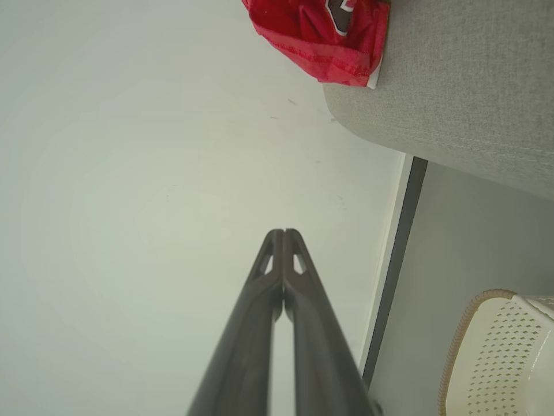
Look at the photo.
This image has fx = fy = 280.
How far into the scene is pixel column 311, row 215, counting from the camera? [cm] Reply in plain English.
Answer:
The range from the camera to pixel column 311, row 215 is 68.6 cm.
From the camera, how far is pixel column 493, row 395? [cm] Reply in plain English.
Answer:
The camera is separated from pixel column 493, row 395 by 42.4 cm.
Report the depth value at pixel column 120, row 37. [cm] Reply in plain English.
Answer:
Pixel column 120, row 37 sits 52.1 cm from the camera.
